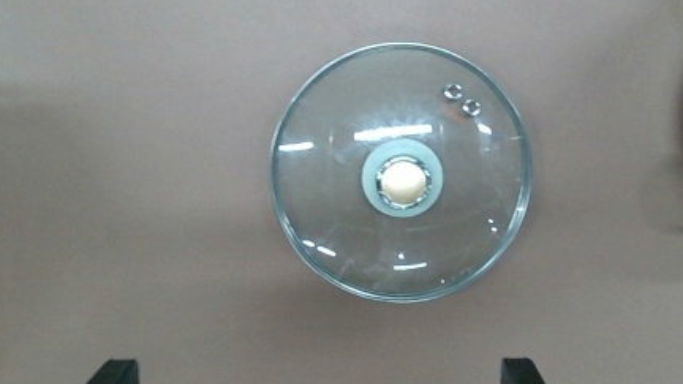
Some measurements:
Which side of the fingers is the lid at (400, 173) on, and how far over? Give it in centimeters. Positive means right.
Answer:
4.3
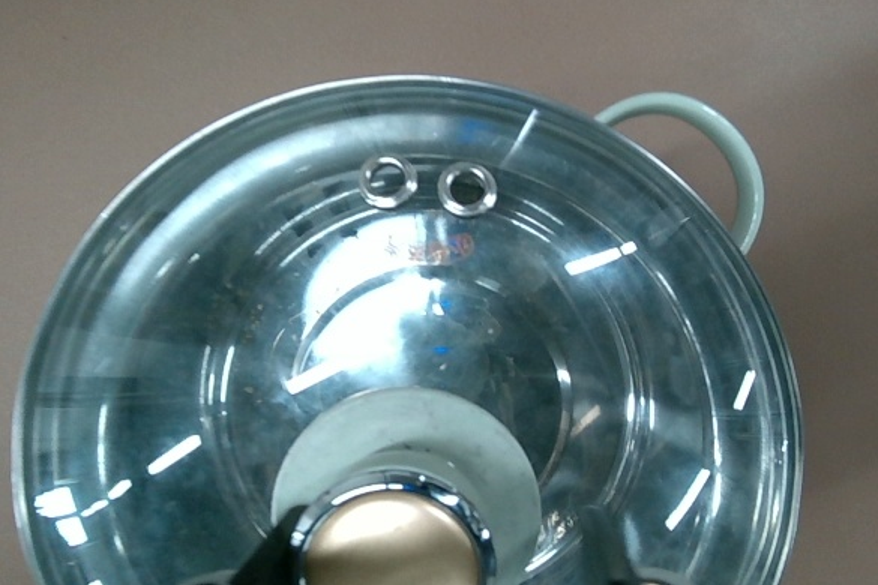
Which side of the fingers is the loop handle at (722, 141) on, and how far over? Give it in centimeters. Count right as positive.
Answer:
10.3
